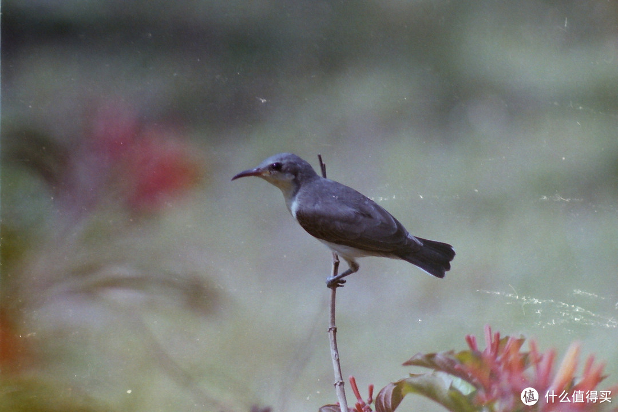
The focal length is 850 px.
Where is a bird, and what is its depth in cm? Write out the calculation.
Location: (347, 220)
Edge pixels: (246, 170), (443, 273)
Apparent size = √((443 − 246)² + (273 − 170)²) = 222 px
True size ≈ 9.0 cm
Distance = focal length × true size / apparent size = 850 × 9.0 / 222 = 34.5 cm
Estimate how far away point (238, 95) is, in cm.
36.5
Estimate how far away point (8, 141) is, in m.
0.359
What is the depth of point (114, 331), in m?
0.361
